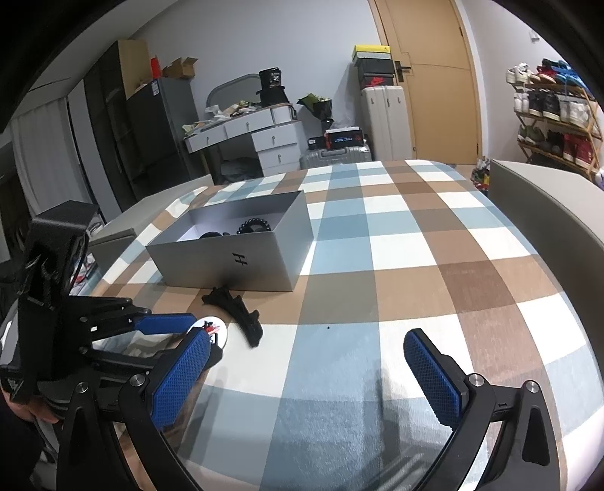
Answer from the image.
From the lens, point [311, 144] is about 146.6 centimeters away.
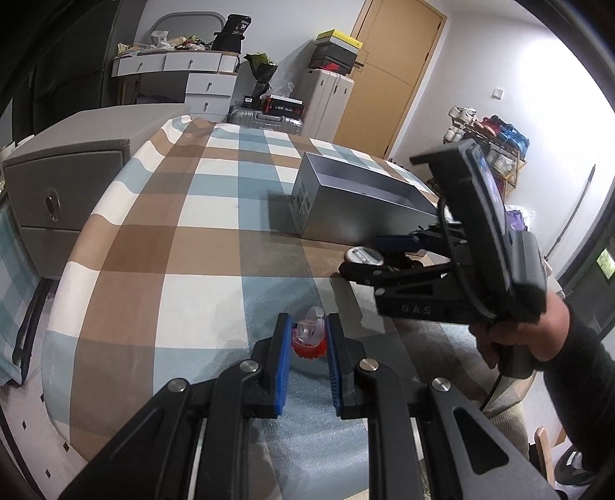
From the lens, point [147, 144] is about 26.6 centimeters away.
